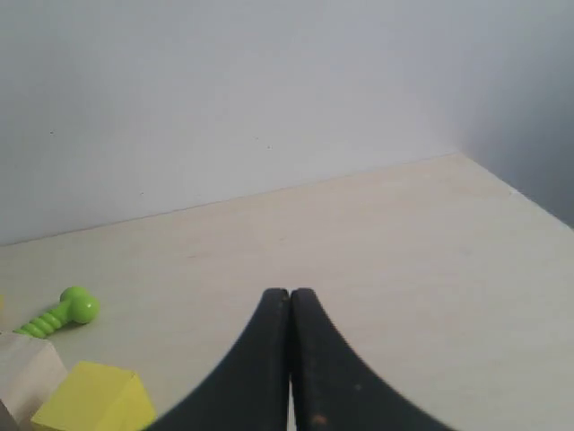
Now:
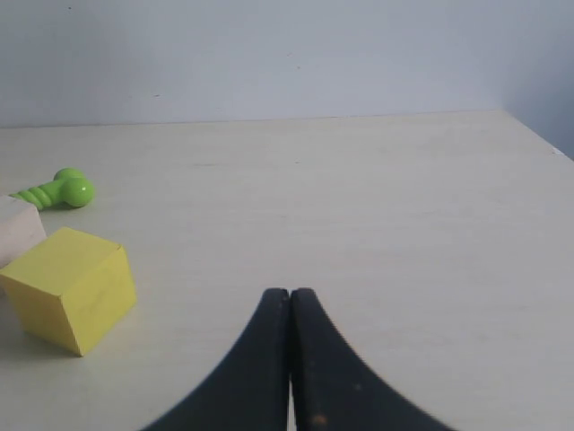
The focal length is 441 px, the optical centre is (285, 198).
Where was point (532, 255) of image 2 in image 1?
[501, 307]
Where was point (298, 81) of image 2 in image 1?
[270, 158]
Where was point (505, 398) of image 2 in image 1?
out of view
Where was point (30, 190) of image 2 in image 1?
[40, 317]
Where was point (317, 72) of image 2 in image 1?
[286, 148]
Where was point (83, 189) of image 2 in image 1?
[89, 305]
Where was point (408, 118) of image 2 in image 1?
[376, 174]
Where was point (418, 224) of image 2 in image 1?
[397, 289]
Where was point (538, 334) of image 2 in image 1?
[513, 389]
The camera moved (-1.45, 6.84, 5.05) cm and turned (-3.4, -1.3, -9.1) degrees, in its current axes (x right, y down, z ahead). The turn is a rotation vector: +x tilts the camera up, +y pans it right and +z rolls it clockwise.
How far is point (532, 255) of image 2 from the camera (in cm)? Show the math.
In image 1: (501, 307)
Lens distortion: small
With the camera's turn undone = (501, 307) rotated by (3.4, 1.3, 9.1) degrees = (492, 314)
Disparity in y = 314 − 255 = 59 px
Pixels from centre = 314 − 198 = 116 px
Depth = (focal length × move down − pixels from centre × move ahead) ÷ disparity = (441 × 6.84 − 116 × 5.05) ÷ 59 = (3016.44 − 585.8) ÷ 59 = 2430.64 ÷ 59 = 41.2 cm
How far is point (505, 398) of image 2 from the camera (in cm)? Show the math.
In image 1: out of view, so can't triangulate
Depth ≈ 29.8 cm
